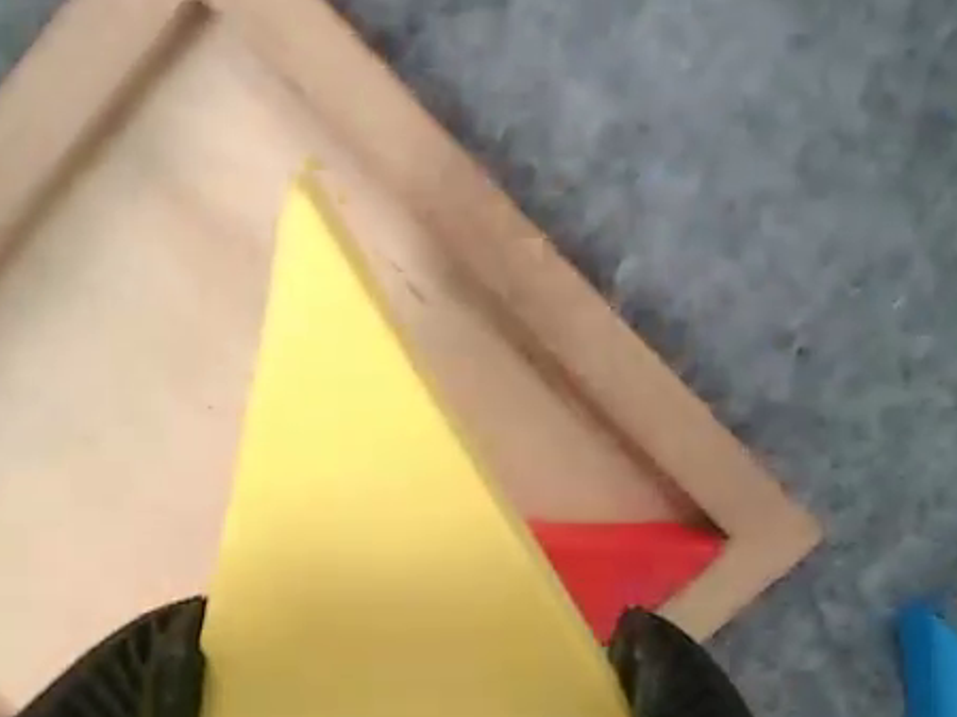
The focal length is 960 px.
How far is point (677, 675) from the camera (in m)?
0.110
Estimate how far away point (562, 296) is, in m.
0.128
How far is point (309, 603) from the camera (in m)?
0.113
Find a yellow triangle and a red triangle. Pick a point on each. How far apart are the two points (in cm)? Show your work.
Yellow triangle: pixel (407, 667), depth ≈ 11.2 cm
Red triangle: pixel (615, 567), depth ≈ 14.0 cm
Difference in the image plane ≈ 3.3 cm
Depth difference = 14.0 - 11.2 = 2.8 cm
Distance = √(difference in the image plane² + depth difference²) = √(3.3² + 2.8²) = 4.3 cm
